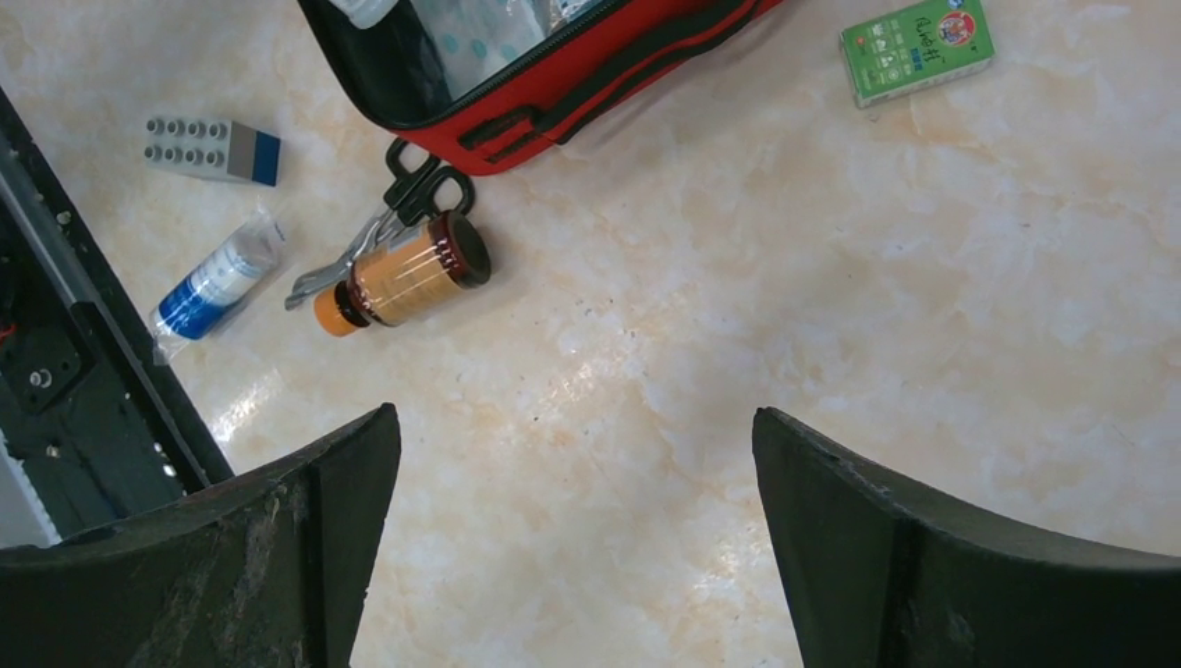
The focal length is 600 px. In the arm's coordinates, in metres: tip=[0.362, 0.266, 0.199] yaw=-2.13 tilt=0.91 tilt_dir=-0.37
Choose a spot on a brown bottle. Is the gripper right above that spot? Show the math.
Brown bottle: pixel (432, 263)
Going straight down, the gripper lands at: (662, 382)
Offset right in the image ≈ -0.114 m
Offset up in the image ≈ 0.062 m
Image right, in the arm's axes = (cos(yaw), sin(yaw)) = (cos(-2.13), sin(-2.13)) = (-0.531, -0.848)
Image up, in the arm's axes = (-sin(yaw), cos(yaw)) = (0.848, -0.531)
Move = offset right * image right + offset up * image up = -0.114 * (-0.531, -0.848) + 0.062 * (0.848, -0.531) = (0.113, 0.064) m
Goal = tip + move = (0.362, 0.266) + (0.113, 0.064) = (0.475, 0.330) m
Length of the move = sqrt(0.113^2 + 0.064^2) = 0.130 m
Lined up (within 0.02 m)? 0.130 >= 0.02, so no
